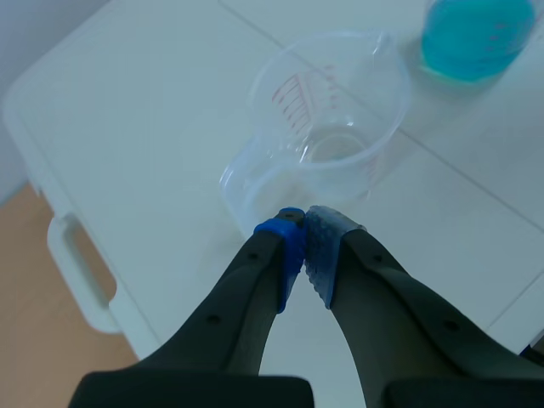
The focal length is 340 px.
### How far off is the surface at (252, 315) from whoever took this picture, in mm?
Maybe 75 mm.

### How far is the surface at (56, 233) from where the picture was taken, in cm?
Maybe 33.0 cm.

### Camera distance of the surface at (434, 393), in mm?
The depth is 45 mm.

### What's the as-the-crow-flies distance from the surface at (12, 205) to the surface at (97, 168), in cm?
That's roughly 44.2 cm.

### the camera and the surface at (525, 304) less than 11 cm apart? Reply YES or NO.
NO.

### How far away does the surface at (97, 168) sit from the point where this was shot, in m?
It's roughly 0.334 m from the lens.

